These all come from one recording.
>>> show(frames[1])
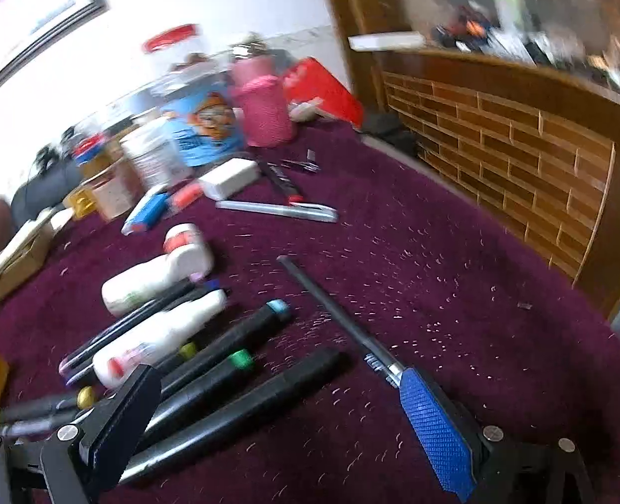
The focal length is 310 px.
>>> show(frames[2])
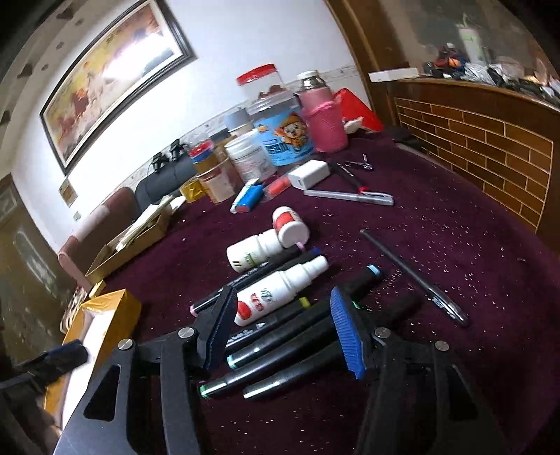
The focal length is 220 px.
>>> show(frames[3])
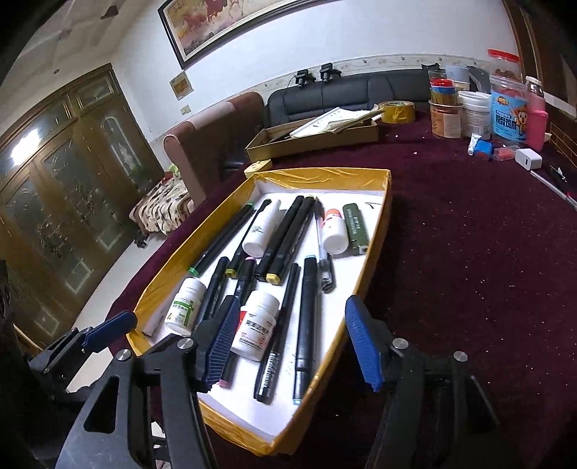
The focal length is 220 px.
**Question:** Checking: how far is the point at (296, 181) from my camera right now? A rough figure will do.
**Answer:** around 332 millimeters

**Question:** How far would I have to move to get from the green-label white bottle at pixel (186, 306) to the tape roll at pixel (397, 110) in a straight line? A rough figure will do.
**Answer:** around 622 millimeters

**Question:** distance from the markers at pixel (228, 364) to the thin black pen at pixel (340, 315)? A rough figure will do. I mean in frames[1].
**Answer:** around 72 millimeters

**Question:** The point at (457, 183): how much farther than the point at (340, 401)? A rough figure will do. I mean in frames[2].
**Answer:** around 65 millimeters

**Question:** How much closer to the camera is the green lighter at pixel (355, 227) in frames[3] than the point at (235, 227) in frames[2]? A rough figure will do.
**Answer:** 116 millimeters

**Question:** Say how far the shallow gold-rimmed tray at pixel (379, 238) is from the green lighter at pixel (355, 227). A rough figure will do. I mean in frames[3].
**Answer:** around 43 millimeters

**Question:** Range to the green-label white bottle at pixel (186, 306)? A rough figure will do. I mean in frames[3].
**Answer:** around 204 millimeters

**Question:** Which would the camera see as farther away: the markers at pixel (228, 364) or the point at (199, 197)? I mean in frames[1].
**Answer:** the point at (199, 197)

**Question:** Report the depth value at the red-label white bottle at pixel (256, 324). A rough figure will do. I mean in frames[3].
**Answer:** around 164 millimeters

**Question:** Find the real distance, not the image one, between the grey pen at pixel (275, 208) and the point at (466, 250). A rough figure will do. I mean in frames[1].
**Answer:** around 177 millimeters

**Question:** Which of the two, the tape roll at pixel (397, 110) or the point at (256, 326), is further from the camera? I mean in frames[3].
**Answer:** the tape roll at pixel (397, 110)

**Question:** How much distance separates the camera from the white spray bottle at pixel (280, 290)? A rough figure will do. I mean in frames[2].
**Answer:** around 181 millimeters

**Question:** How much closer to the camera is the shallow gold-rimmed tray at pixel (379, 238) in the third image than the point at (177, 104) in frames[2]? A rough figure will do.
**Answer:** 1132 millimeters

